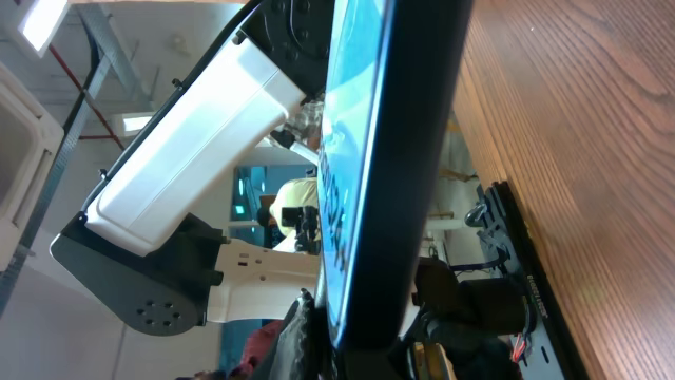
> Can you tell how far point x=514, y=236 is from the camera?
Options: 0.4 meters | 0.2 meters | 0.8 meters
0.4 meters
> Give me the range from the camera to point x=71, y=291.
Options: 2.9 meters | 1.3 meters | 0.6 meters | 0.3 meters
2.9 meters
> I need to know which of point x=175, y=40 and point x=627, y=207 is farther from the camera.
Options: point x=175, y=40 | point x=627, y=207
point x=175, y=40
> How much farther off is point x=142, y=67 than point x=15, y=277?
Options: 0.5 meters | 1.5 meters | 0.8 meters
1.5 meters
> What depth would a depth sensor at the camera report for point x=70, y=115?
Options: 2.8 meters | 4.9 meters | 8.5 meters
2.8 meters
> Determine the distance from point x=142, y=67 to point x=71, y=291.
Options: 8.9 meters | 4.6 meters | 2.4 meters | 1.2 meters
2.4 meters
